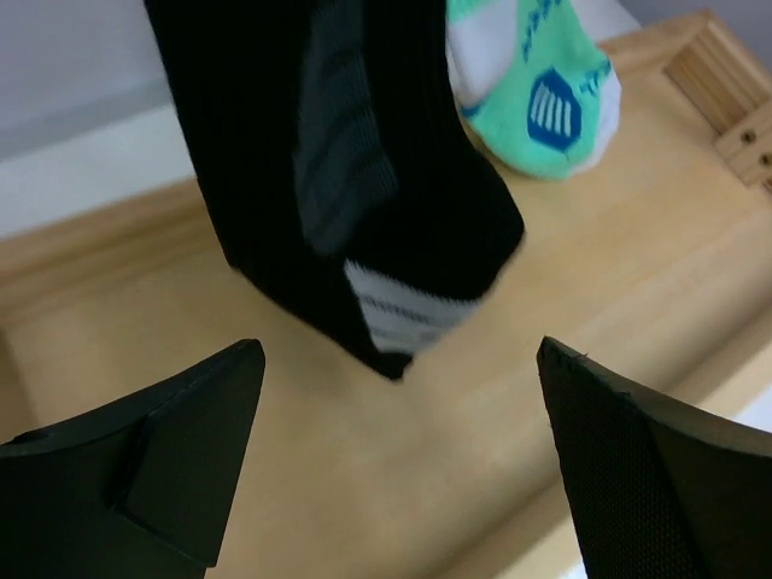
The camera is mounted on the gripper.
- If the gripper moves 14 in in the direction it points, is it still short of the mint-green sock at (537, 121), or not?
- no
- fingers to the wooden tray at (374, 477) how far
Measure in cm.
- approx 11 cm
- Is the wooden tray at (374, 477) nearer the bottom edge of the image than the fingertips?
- Yes.
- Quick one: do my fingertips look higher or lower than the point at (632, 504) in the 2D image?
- In the 2D image, the fingertips appear higher than the point at (632, 504).
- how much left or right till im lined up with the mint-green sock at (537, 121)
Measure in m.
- Close to 0.09 m right.
